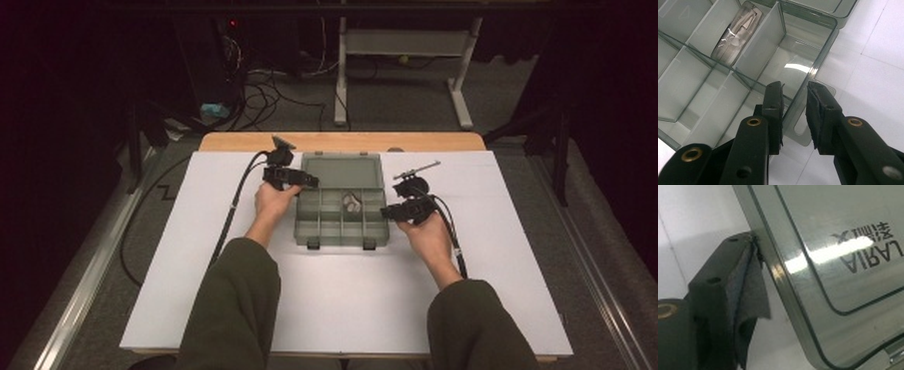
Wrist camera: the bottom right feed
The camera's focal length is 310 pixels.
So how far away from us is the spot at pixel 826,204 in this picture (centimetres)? Looks like 12.4cm.
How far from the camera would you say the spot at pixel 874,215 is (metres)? The depth is 0.130m.
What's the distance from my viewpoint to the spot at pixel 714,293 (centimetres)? Roughly 6.8cm.
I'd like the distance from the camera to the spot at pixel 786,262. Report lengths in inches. Roughly 4.1in from the viewpoint.
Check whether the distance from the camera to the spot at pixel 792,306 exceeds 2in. yes
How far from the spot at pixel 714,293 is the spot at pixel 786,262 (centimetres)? About 4.1cm, straight-line.
